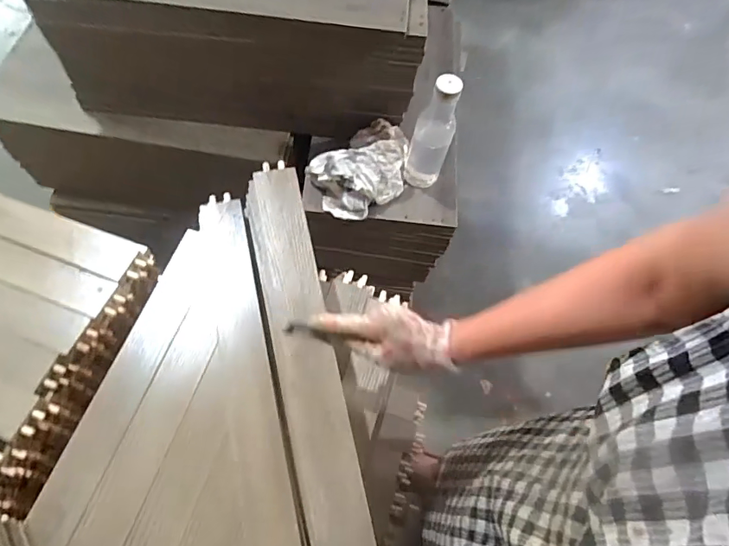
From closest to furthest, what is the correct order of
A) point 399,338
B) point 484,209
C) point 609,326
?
point 609,326 < point 399,338 < point 484,209

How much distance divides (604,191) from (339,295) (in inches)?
48.69

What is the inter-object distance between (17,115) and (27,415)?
1.888ft

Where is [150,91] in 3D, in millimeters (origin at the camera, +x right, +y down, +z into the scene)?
(-365, -310, 820)

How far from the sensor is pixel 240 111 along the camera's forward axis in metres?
0.859

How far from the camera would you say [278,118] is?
875mm

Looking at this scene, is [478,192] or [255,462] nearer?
[255,462]

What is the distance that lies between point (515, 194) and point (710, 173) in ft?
1.945

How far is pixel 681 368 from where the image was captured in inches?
10.34

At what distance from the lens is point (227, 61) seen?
0.762m

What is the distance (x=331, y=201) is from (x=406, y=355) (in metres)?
0.399

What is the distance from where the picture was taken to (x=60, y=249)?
0.645 metres

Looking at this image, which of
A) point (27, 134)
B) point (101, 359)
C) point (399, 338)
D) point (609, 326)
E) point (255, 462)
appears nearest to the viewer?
point (609, 326)

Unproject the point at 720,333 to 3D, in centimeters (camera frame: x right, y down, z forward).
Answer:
(17.4, 3.0, 24.2)

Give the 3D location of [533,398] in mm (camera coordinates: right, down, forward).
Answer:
(440, 330, 1271)

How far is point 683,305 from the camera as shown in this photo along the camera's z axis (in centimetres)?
40.9

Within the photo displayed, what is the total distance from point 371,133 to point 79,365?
21.96 inches

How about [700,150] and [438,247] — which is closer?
[438,247]

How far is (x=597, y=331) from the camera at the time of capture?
1.439ft

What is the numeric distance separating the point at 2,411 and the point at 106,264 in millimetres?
214

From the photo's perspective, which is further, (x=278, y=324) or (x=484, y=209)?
(x=484, y=209)

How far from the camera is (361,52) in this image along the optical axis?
729mm

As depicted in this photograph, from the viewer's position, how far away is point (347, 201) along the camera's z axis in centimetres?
82.0
